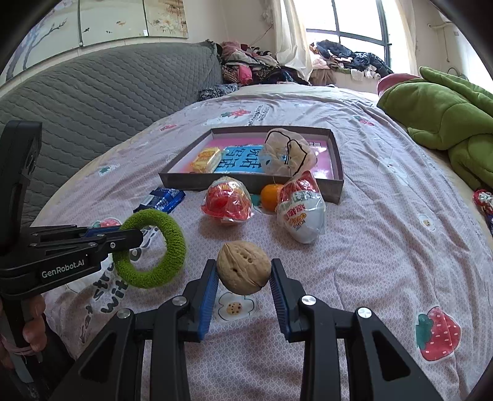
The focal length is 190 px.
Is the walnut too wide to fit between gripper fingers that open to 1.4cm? yes
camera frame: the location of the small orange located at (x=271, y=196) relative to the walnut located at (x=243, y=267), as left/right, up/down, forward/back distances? right 3cm, then up 5cm, then forward 12cm
